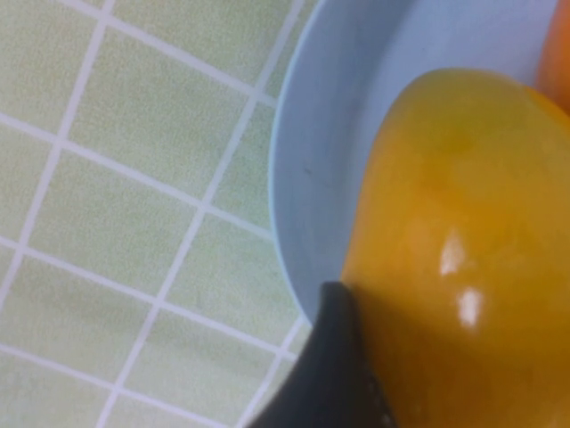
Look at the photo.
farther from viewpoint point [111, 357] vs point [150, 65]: point [111, 357]
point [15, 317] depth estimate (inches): 8
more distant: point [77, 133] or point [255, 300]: point [255, 300]
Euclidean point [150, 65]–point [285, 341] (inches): 4
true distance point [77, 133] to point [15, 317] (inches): 3
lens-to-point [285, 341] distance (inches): 8
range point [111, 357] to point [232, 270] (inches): 2
